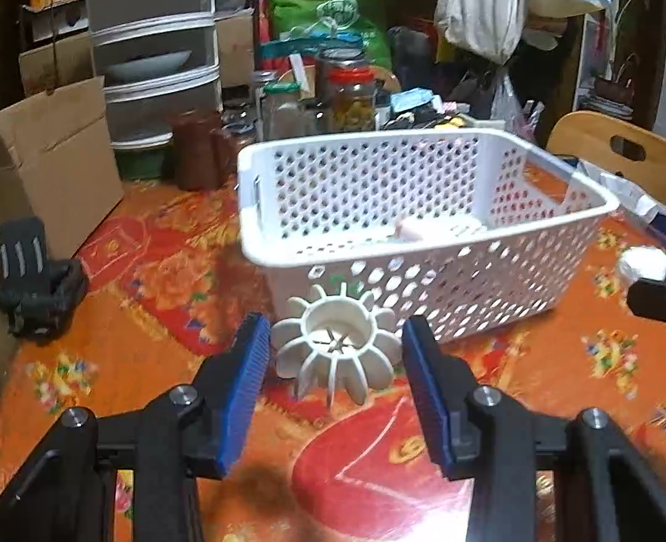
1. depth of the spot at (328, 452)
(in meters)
0.236 meters
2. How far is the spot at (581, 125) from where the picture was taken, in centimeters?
71.9 centimeters
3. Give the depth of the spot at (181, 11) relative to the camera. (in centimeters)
46.2 centimeters
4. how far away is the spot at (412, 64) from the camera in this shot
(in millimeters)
1132 millimeters
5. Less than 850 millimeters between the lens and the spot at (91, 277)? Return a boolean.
true
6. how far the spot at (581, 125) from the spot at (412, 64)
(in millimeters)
642 millimeters
